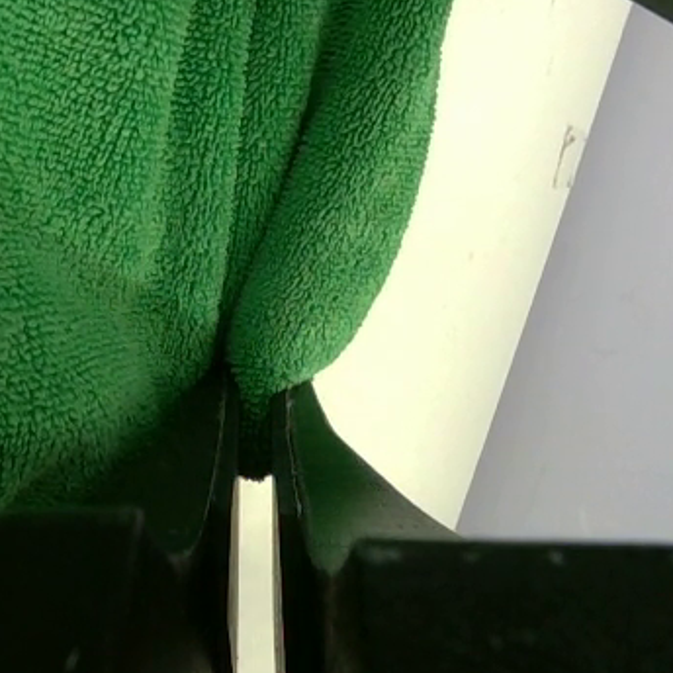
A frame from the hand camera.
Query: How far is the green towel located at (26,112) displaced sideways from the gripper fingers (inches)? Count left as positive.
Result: +1.1
